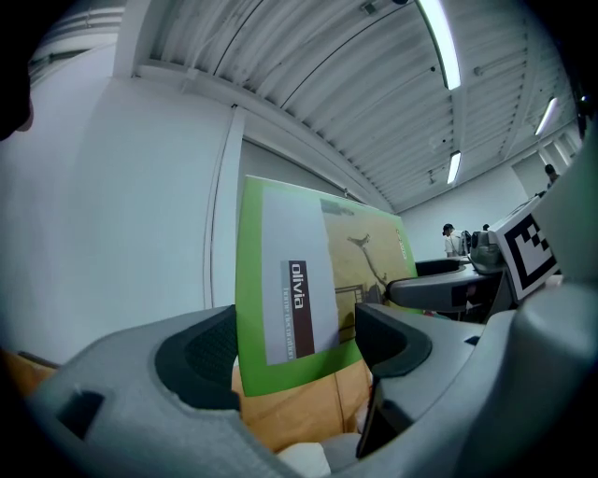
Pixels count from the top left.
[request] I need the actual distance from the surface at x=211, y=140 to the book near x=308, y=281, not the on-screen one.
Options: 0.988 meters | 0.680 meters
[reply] 0.988 meters
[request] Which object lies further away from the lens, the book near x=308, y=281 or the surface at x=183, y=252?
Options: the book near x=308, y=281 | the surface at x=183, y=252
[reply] the surface at x=183, y=252
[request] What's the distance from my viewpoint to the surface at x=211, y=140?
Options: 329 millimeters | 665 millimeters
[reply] 665 millimeters
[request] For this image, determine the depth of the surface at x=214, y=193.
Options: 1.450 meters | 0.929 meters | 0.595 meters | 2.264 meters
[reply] 0.595 meters
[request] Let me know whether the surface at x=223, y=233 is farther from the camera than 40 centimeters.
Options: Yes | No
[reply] Yes
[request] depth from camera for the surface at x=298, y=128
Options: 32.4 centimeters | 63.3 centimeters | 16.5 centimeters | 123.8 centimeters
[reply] 123.8 centimeters
